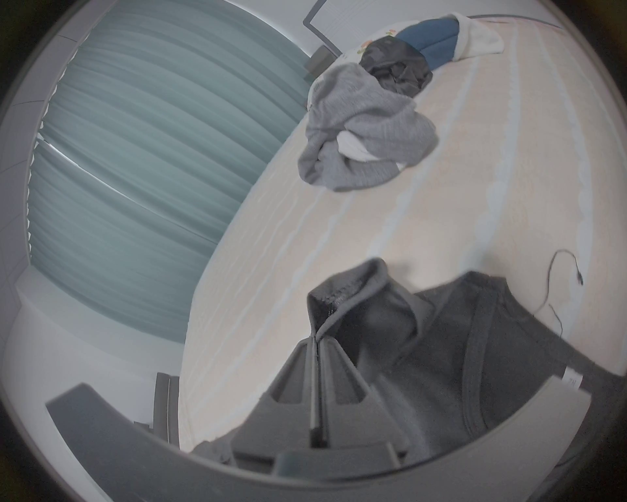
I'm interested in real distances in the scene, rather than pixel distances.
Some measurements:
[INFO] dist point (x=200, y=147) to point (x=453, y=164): 1.429 m
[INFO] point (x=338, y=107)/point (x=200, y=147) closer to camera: point (x=338, y=107)
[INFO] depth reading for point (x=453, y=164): 0.118 m
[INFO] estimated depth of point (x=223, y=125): 0.948 m
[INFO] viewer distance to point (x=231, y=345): 0.285 m
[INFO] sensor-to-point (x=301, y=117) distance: 1.112 m
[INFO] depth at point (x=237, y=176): 1.174 m
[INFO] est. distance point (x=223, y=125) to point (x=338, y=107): 1.247 m
